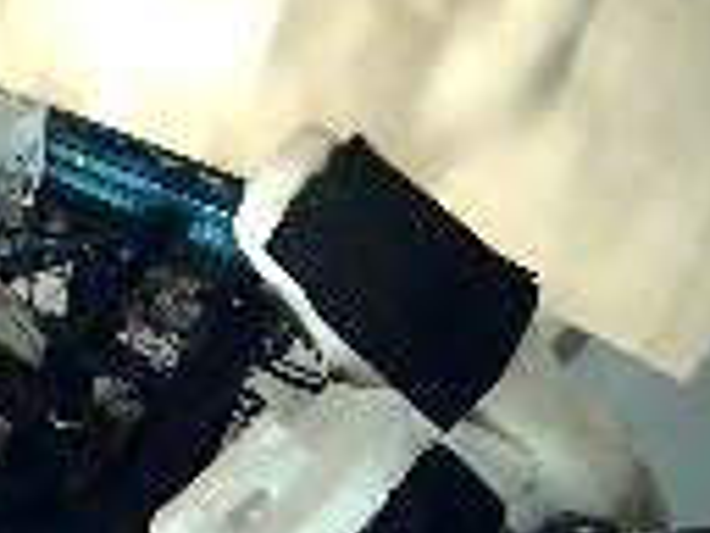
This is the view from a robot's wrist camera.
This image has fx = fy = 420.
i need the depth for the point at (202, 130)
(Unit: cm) 30.0 centimetres
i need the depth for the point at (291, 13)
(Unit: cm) 25.5 centimetres
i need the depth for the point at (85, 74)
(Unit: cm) 26.8 centimetres
